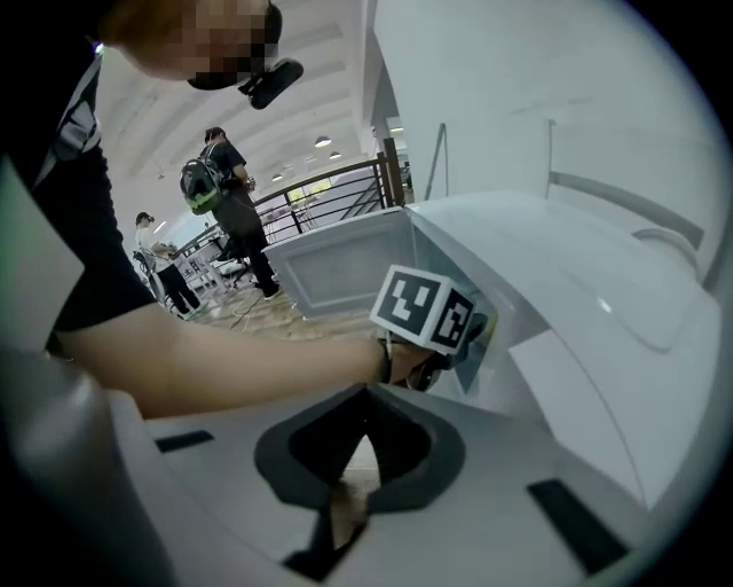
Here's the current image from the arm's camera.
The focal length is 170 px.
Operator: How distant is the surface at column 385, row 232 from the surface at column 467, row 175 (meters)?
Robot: 0.516m
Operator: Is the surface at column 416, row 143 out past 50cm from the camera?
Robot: yes
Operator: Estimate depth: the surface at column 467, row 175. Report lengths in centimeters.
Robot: 53.4cm
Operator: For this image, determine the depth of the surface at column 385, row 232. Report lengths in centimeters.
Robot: 34.1cm
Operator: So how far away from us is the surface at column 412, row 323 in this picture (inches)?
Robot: 5.8in
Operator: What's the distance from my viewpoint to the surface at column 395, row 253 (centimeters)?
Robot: 36.8cm
